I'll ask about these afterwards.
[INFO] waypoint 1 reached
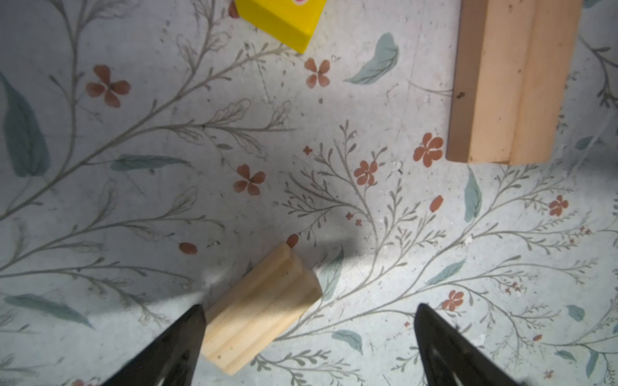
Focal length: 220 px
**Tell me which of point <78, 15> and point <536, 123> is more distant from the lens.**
point <536, 123>

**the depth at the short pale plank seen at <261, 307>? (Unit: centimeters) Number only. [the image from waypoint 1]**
10.2

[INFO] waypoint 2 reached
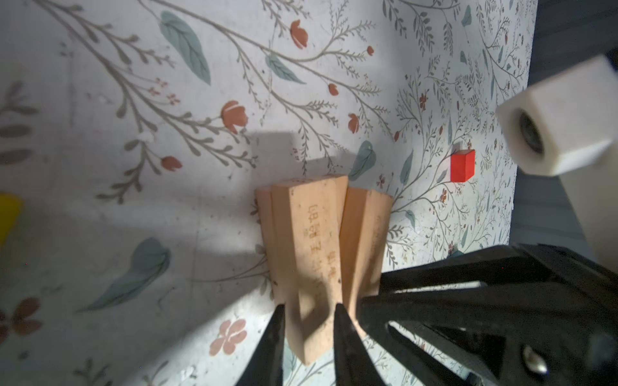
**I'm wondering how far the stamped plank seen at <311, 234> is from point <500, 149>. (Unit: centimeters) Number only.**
45.8

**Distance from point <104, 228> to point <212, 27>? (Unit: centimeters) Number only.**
7.8

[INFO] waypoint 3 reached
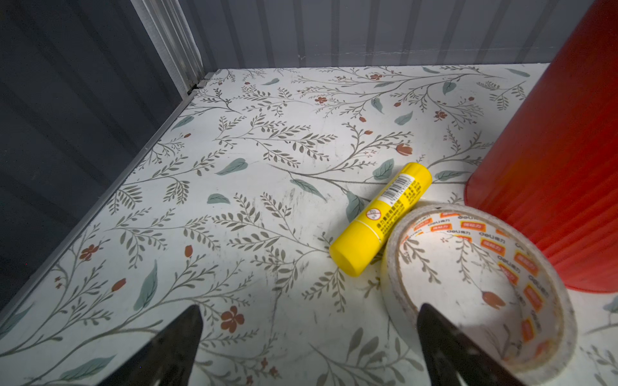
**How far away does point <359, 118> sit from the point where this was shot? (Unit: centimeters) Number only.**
25.6

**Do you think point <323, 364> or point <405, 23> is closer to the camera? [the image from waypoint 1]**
point <405, 23>

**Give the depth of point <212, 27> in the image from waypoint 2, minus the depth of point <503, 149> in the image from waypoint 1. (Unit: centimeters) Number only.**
-2.2

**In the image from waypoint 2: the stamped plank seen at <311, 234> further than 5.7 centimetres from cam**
yes

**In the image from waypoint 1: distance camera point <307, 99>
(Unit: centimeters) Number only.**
9.9

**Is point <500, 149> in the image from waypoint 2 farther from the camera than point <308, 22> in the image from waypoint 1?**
yes

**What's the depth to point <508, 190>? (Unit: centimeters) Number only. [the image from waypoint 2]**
45.6

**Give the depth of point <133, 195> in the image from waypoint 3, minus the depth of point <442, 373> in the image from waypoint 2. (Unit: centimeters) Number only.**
11.6

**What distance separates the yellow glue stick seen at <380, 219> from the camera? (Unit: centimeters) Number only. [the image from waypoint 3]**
14.6

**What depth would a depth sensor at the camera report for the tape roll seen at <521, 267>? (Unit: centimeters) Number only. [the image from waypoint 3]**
13.1

